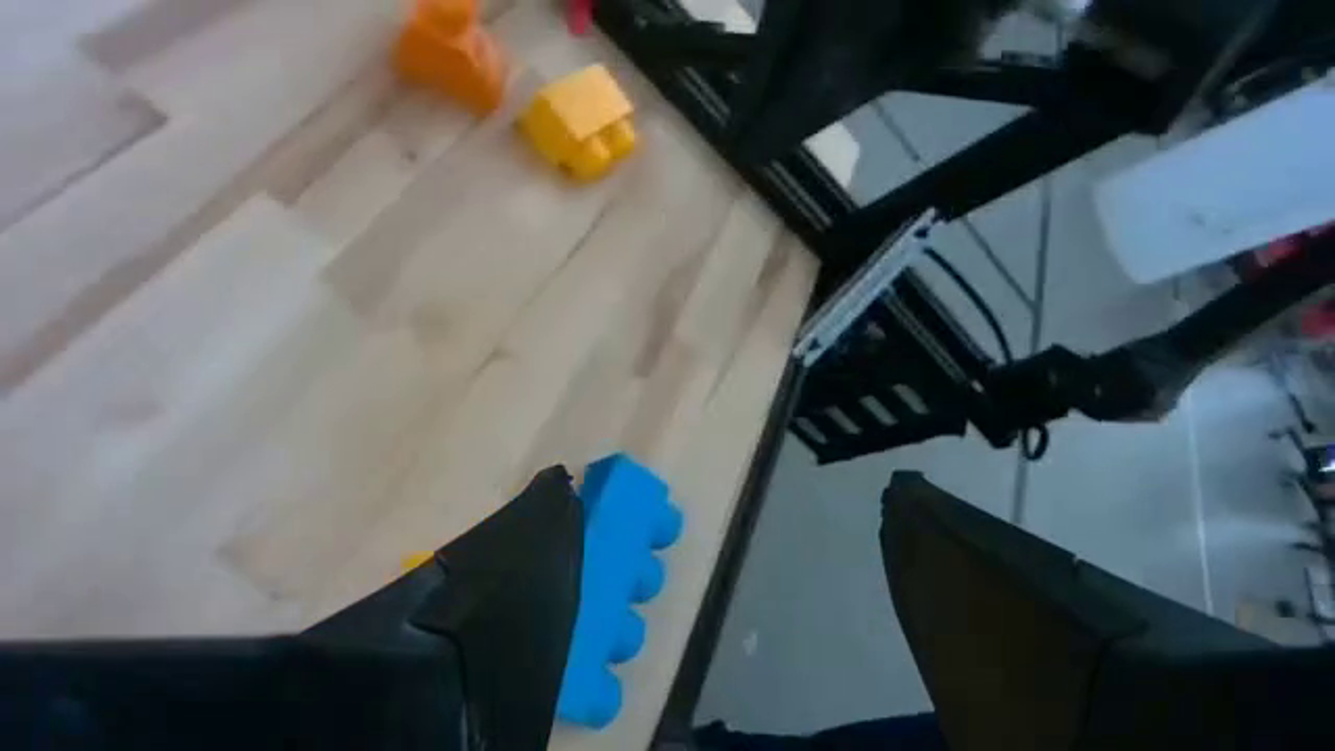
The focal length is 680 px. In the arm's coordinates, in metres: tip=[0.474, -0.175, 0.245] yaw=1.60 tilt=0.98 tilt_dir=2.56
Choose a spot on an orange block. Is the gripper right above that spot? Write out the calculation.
Orange block: at (451, 59)
Spot straight below the gripper: (323, 599)
Gap right in the picture ≈ 0.003 m
Gap up in the picture ≈ 0.284 m
Picture right, in the arm's axes = (cos(yaw), sin(yaw)) = (cos(1.60), sin(1.60)) = (-0.029, 1.000)
Picture up, in the arm's axes = (-sin(yaw), cos(yaw)) = (-1.000, -0.029)
Move = gap right · picture right + gap up · picture up = 0.003 · (-0.029, 1.000) + 0.284 · (-1.000, -0.029) = (-0.284, -0.005) m
New position = tip + move = (0.474, -0.175) + (-0.284, -0.005) = (0.190, -0.180) m
Length of the move = √((-0.284)² + (-0.005)²) = 0.284 m
Lined up (within 0.02 m)? 0.284 ≥ 0.02, so no
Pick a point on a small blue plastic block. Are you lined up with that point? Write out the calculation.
Small blue plastic block: at (633, 518)
Spot straight below the gripper: (323, 599)
Gap right in the picture ≈ 0.135 m
Gap up in the picture ≈ 0.048 m
Picture right, in the arm's axes = (cos(yaw), sin(yaw)) = (cos(1.60), sin(1.60)) = (-0.029, 1.000)
Picture up, in the arm's axes = (-sin(yaw), cos(yaw)) = (-1.000, -0.029)
Move = gap right · picture right + gap up · picture up = 0.135 · (-0.029, 1.000) + 0.048 · (-1.000, -0.029) = (-0.052, 0.134) m
New position = tip + move = (0.474, -0.175) + (-0.052, 0.134) = (0.422, -0.041) m
Length of the move = √((-0.052)² + 0.134²) = 0.144 m
Lined up (within 0.02 m)? 0.144 ≥ 0.02, so no
